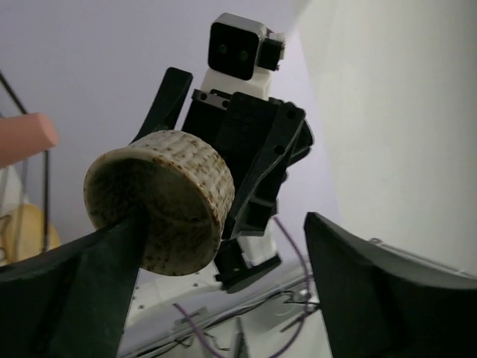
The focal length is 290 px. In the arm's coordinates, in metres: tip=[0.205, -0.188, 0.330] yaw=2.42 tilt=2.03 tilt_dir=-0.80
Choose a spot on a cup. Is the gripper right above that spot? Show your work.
Cup: pixel (194, 180)
Spot straight below the gripper: (225, 215)
Gap right in the picture ≈ -0.006 m
Gap up in the picture ≈ -0.031 m (measured parallel to the ground, though from here the point appears above the landing spot)
Picture right, in the arm's axes = (cos(yaw), sin(yaw)) = (cos(2.42), sin(2.42)) = (-0.751, 0.661)
Picture up, in the arm's axes = (-sin(yaw), cos(yaw)) = (-0.661, -0.751)
Move = gap right × picture right + gap up × picture up = -0.006 × (-0.751, 0.661) + (-0.031) × (-0.661, -0.751) = (0.025, 0.019) m
Target = tip + move = (0.205, -0.188) + (0.025, 0.019) = (0.230, -0.169) m
Distance to move = √(0.025² + 0.019²) = 0.031 m
Lined up (within 0.02 m)? 0.031 ≥ 0.02, so no
